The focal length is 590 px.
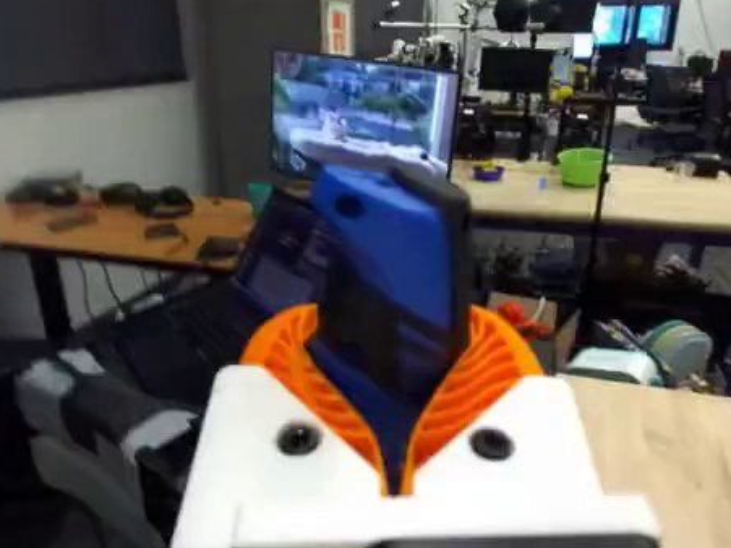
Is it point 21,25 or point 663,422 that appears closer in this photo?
point 663,422

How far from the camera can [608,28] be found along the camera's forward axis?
20.620 feet

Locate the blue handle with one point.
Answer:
[393, 273]

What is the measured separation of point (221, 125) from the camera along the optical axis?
3.226m

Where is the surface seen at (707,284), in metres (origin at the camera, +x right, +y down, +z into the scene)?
(1.293, 0.040, 2.218)

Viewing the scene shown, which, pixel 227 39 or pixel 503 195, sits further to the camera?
pixel 227 39

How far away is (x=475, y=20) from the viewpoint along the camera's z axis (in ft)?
19.342

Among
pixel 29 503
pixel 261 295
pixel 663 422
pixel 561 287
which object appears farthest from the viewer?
pixel 561 287

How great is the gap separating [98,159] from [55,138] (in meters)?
0.238

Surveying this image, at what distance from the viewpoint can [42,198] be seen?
84.62 inches

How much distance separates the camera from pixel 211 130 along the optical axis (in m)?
3.399

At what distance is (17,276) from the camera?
231.8cm

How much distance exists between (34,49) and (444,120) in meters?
1.789

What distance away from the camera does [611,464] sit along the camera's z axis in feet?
2.313

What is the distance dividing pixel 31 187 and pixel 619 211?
2.091 meters

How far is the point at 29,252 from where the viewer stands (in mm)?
1743

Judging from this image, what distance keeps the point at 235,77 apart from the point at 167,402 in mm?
2890

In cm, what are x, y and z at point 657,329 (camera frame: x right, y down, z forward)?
(54.1, 10.4, 109.0)
